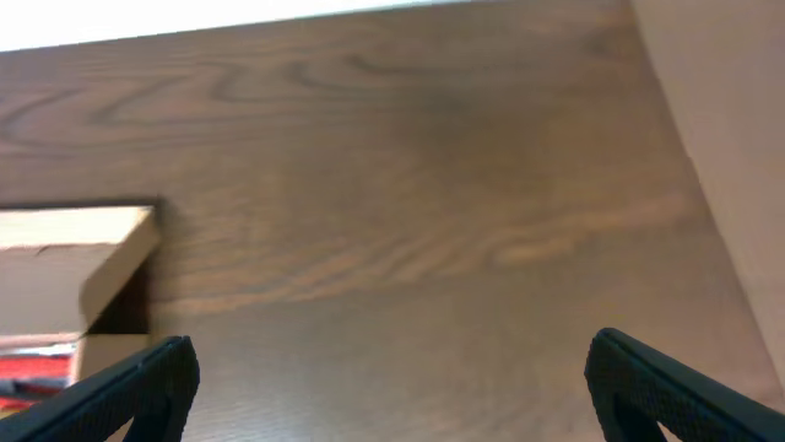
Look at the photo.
end effector tip to the lid distance (centimeters): 43
